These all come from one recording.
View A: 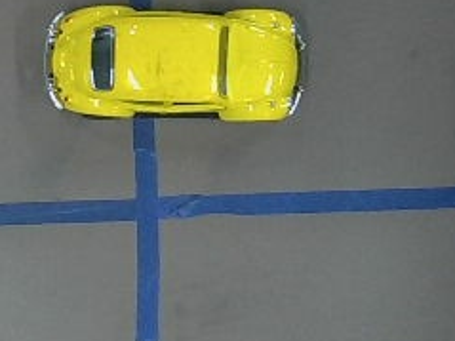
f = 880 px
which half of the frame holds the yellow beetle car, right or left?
Left.
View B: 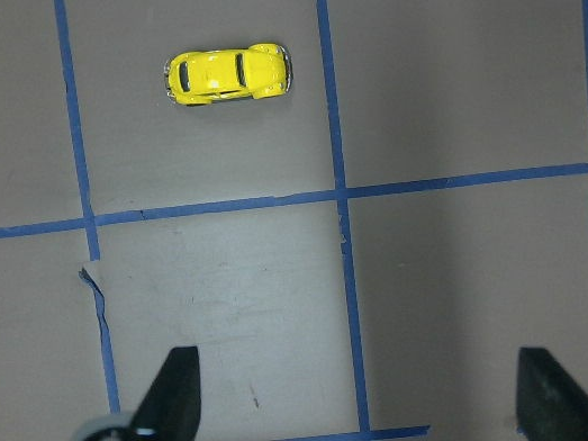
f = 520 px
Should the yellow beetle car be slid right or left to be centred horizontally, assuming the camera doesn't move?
Right.
